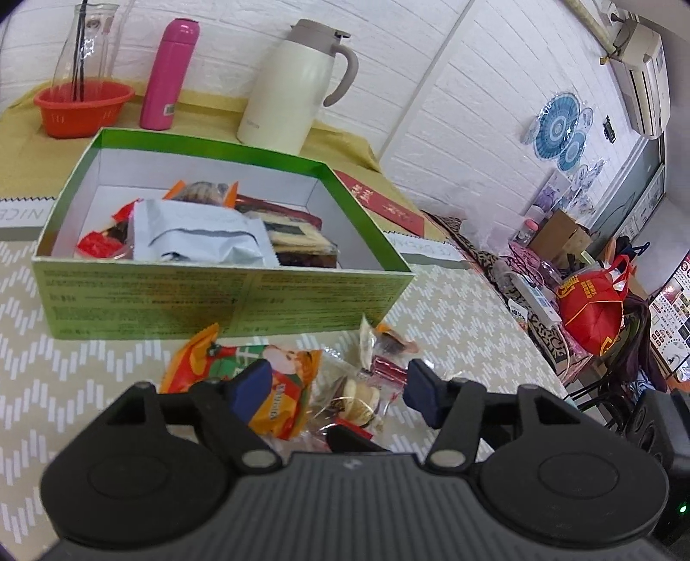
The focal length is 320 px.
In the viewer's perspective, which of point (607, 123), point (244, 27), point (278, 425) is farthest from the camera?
point (607, 123)

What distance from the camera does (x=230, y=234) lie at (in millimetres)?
198

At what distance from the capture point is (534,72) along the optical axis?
0.74 meters

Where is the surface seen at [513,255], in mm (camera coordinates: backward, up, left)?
(-1099, 119, -592)

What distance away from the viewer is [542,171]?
1.14 meters

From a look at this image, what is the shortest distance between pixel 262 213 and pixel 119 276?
0.15 meters

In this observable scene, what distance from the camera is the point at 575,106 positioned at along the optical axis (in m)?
0.92

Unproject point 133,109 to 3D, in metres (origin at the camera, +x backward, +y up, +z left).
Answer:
(-0.421, 0.330, 0.414)

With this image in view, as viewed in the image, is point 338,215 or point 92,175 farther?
point 338,215

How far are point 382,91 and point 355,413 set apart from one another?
708 mm

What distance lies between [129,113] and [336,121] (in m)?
0.45

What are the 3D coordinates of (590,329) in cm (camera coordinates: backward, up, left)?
(-80.4, -13.3, -73.5)

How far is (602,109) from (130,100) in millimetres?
1737

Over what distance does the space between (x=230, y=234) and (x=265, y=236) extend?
39mm

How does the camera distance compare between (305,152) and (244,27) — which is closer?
(244,27)

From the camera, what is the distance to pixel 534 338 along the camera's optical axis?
66.8 cm

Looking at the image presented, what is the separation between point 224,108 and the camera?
52.3cm

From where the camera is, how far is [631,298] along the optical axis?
1202mm

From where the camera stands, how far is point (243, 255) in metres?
0.20

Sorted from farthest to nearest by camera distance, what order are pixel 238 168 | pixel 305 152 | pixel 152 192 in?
pixel 305 152 > pixel 238 168 > pixel 152 192

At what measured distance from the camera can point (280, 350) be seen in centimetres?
19.7

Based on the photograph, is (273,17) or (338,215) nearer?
(338,215)

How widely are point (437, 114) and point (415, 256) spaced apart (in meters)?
0.52
